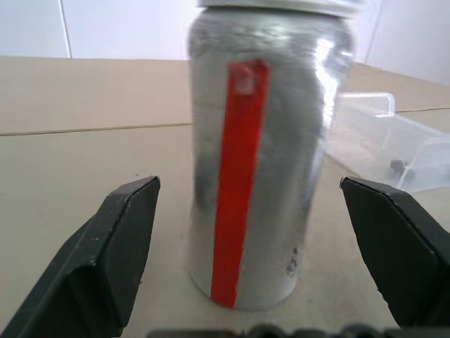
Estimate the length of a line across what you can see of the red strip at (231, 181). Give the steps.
Actual span ~ 1.1 cm
Edge pixels: (219, 180), (253, 184)
Span in the image = sqrt((253 - 219)**2 + (184 - 180)**2) = 34 px
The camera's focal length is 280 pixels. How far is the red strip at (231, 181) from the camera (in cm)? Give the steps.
Depth = focal length * actual span / span in the image = 280 * 1.1 / 34 = 9.1 cm
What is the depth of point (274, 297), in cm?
11.0
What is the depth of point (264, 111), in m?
0.072
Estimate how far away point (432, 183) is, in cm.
20.4
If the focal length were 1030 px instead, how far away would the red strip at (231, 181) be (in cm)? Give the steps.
Depth = focal length * actual span / span in the image = 1030 * 1.1 / 34 = 33.3 cm
